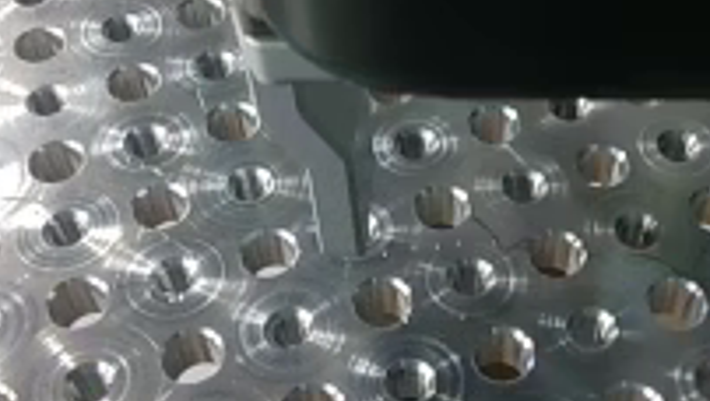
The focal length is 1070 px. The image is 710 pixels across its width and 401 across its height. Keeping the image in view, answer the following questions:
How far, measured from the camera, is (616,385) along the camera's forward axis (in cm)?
15.1

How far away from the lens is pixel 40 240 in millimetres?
174

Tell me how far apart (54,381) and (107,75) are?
60 mm

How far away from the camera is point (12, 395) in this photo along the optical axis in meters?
0.158

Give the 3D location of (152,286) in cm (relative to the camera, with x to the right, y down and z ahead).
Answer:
(-3.0, 1.3, 16.7)

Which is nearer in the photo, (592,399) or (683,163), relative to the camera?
(592,399)

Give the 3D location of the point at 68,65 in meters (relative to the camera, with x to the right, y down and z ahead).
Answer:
(-0.050, -0.024, 0.197)

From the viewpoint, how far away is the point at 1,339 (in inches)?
6.42

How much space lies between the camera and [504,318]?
0.159 meters

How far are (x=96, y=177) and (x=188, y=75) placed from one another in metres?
0.026

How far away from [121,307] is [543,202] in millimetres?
67

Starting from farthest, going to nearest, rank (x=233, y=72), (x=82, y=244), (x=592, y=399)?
1. (x=233, y=72)
2. (x=82, y=244)
3. (x=592, y=399)

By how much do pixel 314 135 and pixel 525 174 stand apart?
49mm

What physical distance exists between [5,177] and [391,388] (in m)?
0.074

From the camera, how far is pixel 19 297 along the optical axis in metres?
0.168

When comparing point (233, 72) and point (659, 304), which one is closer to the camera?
point (659, 304)

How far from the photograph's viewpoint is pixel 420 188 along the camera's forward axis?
0.574ft

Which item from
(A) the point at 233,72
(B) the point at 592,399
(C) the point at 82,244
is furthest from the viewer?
(A) the point at 233,72

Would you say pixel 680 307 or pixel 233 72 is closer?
pixel 680 307

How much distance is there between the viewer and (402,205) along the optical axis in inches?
6.83

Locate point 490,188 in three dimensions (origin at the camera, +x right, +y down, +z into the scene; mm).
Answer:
(22, -2, 174)

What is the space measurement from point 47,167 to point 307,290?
2.01 inches

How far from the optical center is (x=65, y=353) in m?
0.161
